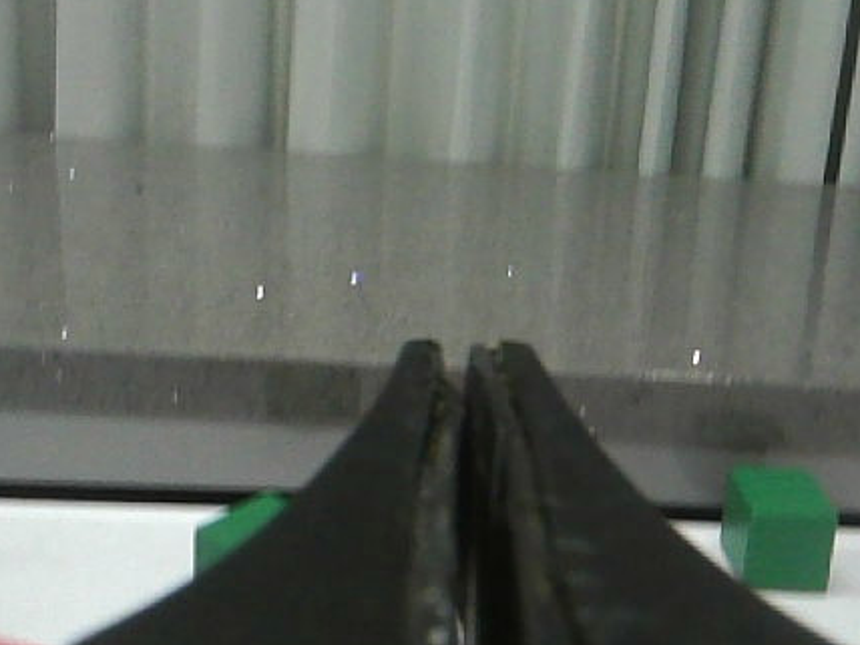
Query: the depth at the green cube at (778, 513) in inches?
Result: The camera is 21.4 inches from the green cube at (778, 513).
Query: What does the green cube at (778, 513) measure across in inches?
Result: 2.5 inches, roughly.
